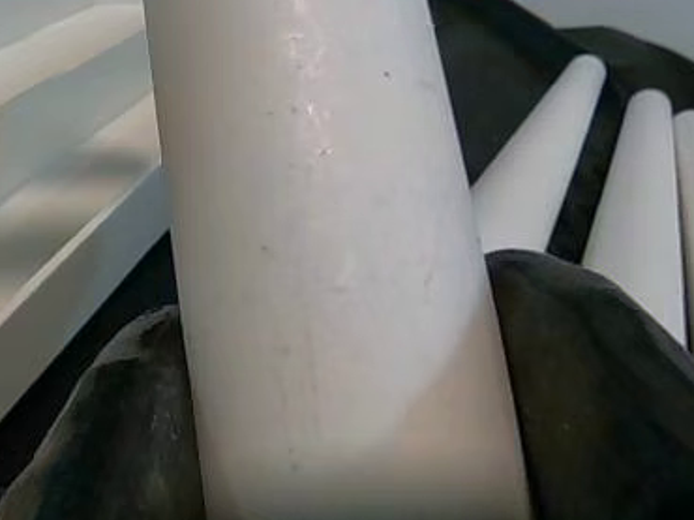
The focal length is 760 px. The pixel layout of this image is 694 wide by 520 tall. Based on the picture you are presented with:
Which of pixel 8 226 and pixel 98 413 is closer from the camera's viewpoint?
pixel 98 413

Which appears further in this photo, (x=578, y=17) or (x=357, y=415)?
(x=578, y=17)

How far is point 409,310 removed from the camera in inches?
2.95

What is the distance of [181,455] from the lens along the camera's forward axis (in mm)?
72

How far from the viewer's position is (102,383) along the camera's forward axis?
72 mm

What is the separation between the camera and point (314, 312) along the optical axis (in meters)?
0.073

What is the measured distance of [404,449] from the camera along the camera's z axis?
71 mm

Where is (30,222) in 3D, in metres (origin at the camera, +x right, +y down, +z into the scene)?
(-0.090, -0.011, 0.208)

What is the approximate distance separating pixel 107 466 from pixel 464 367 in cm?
3.5

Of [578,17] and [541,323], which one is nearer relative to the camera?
[541,323]

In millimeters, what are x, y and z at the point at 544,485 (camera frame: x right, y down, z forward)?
(18, 21, 74)

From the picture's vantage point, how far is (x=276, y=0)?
0.082 m

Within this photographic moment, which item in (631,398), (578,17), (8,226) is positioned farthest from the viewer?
(578,17)

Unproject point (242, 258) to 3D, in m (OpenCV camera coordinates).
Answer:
(-0.011, 0.000, 0.076)

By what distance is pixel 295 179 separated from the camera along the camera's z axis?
0.077 m

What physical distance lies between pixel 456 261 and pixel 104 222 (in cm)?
12.7

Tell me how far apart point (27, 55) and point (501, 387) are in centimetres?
27.0

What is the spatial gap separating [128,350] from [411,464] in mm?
31

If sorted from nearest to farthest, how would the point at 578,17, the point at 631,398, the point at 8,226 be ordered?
the point at 631,398
the point at 8,226
the point at 578,17

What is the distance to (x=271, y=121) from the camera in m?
0.078

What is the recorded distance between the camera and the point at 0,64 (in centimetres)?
27.5

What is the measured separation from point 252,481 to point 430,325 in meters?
0.023

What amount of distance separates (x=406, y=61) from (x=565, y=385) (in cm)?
3.9
